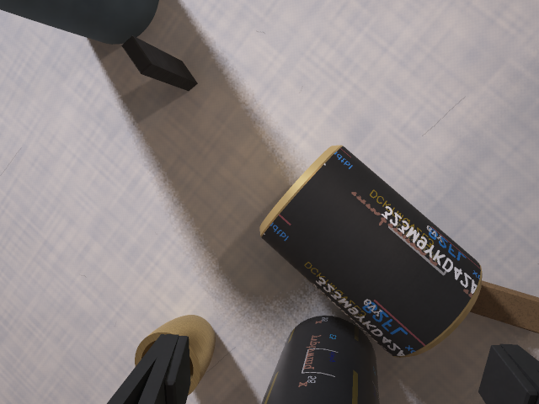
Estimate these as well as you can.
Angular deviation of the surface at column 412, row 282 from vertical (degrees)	75
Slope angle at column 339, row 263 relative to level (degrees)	14
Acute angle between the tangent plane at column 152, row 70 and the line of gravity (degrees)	1
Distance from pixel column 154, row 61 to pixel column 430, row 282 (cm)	19.5
